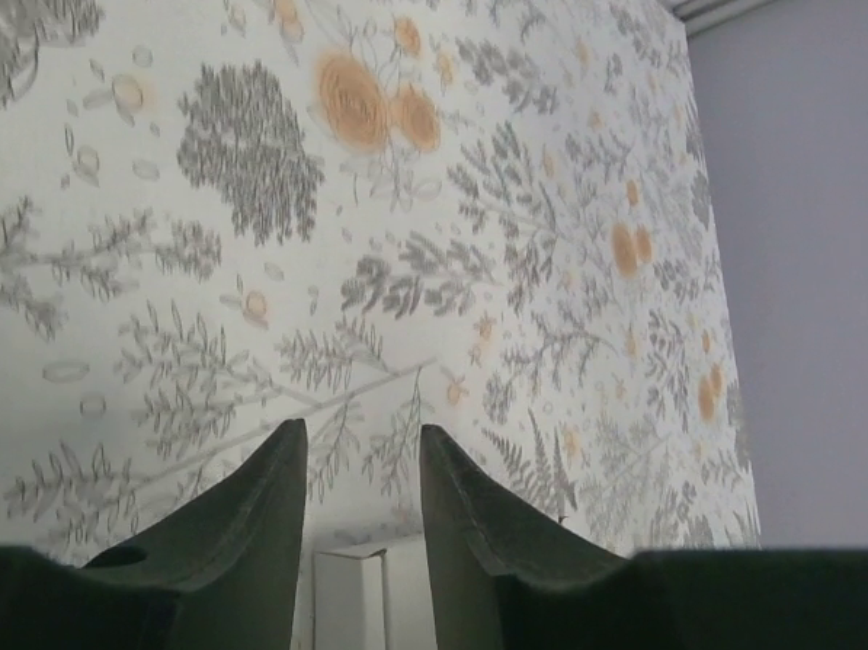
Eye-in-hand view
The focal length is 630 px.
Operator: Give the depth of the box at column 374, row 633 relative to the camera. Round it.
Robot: Somewhere near 19 cm.
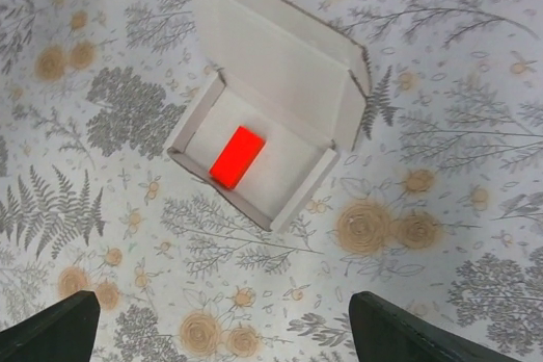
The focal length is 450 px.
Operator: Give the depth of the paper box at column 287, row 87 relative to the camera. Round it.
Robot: Somewhere near 34 cm.
